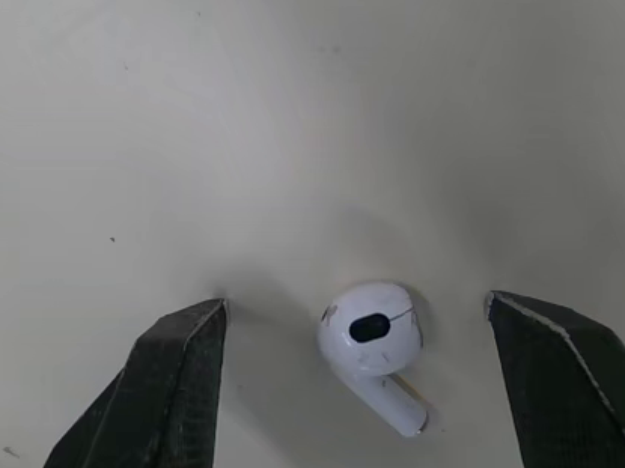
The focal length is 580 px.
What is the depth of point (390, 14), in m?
0.088
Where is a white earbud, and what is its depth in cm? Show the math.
Pixel: (371, 337)
Edges: (329, 363), (416, 357)
Span in pixels = sqrt((416 - 329)^2 + (363 - 357)^2) = 87 px
Physical span ≈ 1.5 cm
Depth = focal length * physical span / span in pixels = 580 * 1.5 / 87 = 10.0 cm
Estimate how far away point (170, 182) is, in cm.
9.7
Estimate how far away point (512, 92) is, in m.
0.091
